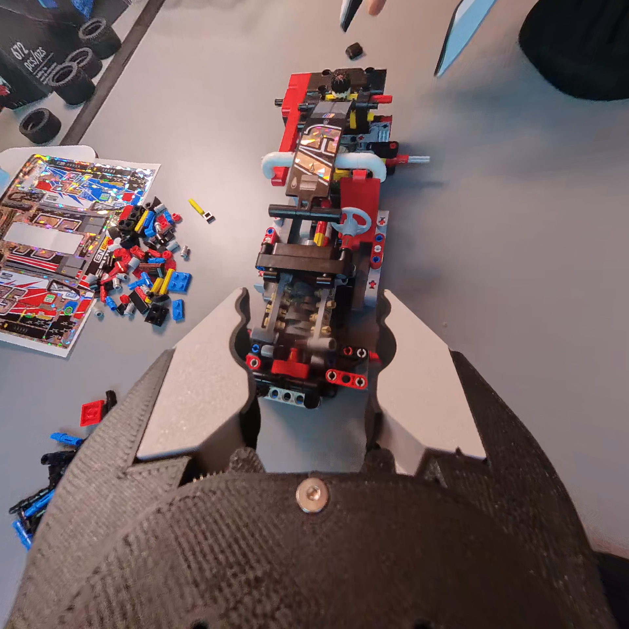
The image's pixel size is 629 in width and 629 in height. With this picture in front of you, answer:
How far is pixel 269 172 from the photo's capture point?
17.4 centimetres

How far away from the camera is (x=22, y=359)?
0.228 metres

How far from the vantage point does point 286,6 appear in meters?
0.316

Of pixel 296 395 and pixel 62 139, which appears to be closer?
pixel 296 395

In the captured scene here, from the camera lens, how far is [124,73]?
0.337m

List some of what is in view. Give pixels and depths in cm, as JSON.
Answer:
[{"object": "sticker sheet", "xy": [51, 245], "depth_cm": 25.9}, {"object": "box", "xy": [24, 61], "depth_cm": 32.4}]

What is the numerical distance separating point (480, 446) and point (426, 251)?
15.7cm

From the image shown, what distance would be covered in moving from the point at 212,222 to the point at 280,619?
25.2 centimetres

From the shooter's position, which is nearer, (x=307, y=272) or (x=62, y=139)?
(x=307, y=272)

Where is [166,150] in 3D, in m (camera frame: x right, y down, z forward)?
(-0.156, -0.173, 0.278)

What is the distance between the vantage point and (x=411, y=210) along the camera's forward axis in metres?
0.204

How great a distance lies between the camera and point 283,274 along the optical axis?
0.154 m

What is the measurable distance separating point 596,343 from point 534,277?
50 mm

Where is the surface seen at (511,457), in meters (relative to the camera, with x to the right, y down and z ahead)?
(0.045, 0.033, 0.060)

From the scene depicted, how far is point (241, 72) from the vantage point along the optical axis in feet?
0.965

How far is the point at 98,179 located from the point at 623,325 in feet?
1.486

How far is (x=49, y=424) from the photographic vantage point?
0.671 ft

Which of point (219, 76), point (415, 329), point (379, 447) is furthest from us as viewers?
point (219, 76)
